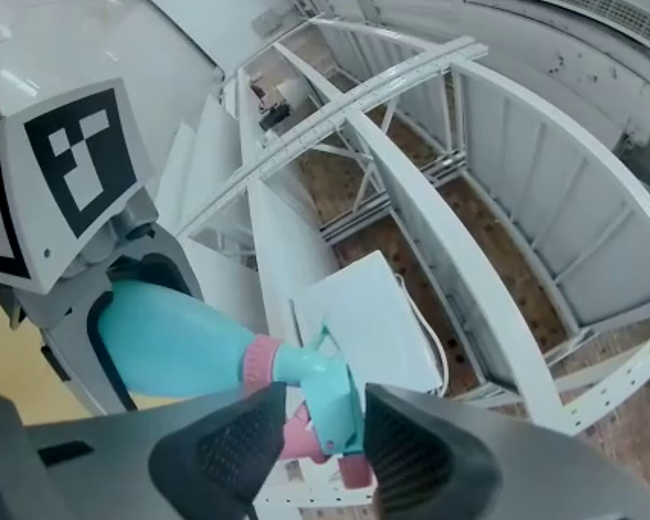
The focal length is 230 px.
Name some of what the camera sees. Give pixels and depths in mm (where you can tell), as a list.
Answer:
- pink trigger (354,475)
- pink collar (260,363): 115 mm

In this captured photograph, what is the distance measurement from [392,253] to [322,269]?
0.409 metres

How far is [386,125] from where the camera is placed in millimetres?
864

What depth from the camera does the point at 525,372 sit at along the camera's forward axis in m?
0.261

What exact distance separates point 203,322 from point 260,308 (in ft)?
3.569

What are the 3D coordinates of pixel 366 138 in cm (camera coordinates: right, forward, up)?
(11.9, 61.2, 34.9)

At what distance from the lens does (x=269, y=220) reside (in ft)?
2.384

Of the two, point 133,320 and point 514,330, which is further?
point 514,330

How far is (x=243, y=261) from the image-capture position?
4.135ft

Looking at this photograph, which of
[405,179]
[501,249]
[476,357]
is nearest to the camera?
[405,179]

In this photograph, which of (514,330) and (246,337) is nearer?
(246,337)

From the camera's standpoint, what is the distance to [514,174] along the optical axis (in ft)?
2.286

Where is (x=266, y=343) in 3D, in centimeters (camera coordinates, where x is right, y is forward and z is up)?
(-3.3, 12.3, -4.7)

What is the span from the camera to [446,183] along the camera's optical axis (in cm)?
111.0

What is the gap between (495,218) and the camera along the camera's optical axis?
97.0 centimetres

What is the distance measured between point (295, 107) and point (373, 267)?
1.511 metres

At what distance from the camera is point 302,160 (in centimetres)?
183.8

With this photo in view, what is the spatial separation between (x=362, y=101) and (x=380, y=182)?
529 mm
